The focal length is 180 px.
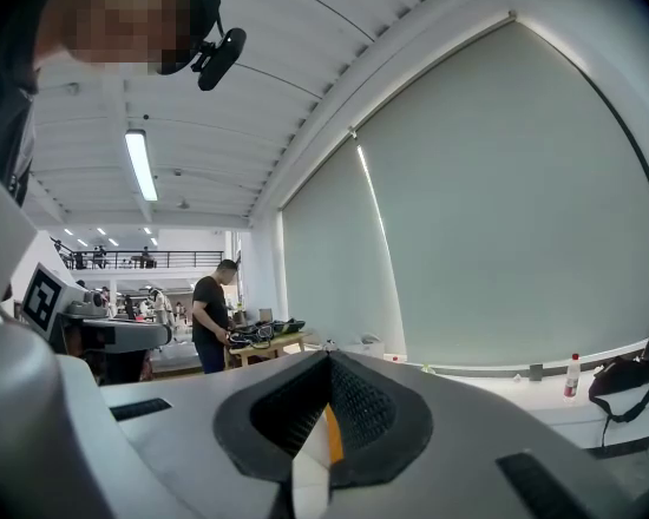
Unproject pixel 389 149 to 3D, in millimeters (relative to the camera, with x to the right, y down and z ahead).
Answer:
(518, -883, 1246)

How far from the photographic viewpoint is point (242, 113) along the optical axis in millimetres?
1458

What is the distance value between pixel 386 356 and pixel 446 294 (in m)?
0.739

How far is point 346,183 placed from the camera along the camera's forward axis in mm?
1669

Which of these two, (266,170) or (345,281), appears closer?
(345,281)

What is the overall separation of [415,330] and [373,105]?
1876 millimetres

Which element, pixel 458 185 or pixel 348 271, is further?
pixel 348 271

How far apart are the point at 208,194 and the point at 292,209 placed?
156.2 centimetres

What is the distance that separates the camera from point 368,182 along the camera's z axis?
4.744 ft

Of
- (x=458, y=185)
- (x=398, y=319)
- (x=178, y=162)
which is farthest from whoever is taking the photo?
(x=178, y=162)

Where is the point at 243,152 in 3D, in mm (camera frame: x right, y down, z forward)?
(-1049, -1398, 2016)

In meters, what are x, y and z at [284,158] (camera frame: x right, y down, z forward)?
(-0.520, -1.332, 2.147)

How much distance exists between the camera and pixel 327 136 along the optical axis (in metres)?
1.664

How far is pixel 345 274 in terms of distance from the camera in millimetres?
1704

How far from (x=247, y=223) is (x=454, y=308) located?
3.935 meters

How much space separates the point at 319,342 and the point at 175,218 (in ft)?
11.483

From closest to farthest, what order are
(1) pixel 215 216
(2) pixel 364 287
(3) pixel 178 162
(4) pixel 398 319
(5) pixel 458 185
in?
(5) pixel 458 185
(4) pixel 398 319
(2) pixel 364 287
(3) pixel 178 162
(1) pixel 215 216

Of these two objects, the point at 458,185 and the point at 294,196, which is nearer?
the point at 458,185

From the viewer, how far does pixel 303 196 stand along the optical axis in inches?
91.71

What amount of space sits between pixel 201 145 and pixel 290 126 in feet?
3.636

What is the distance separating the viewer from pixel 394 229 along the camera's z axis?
4.119 ft

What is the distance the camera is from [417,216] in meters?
1.109

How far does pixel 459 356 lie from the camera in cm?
83.7
